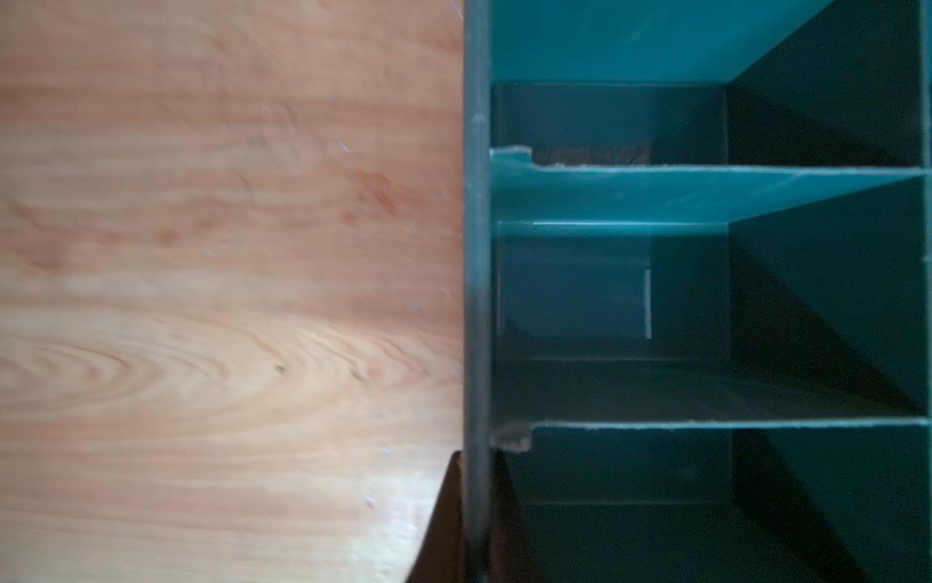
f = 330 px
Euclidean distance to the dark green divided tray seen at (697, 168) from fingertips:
0.10 m
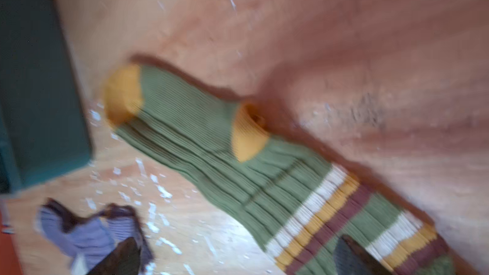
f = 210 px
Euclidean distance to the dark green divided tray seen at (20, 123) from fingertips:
0.28 m
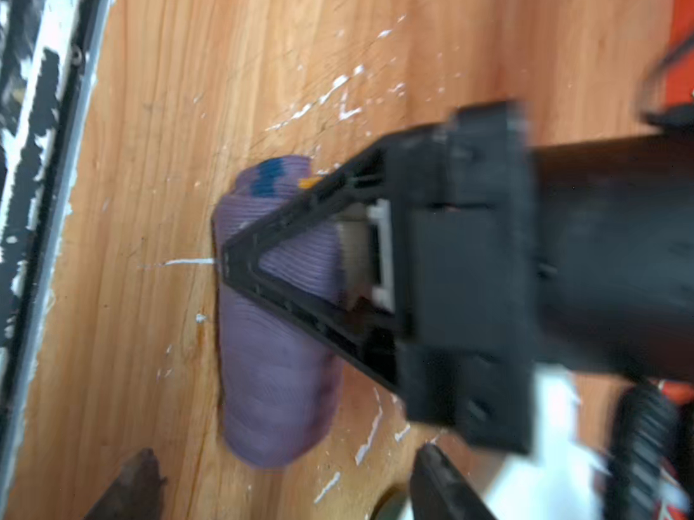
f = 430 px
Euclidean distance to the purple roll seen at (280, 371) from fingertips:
0.05 m
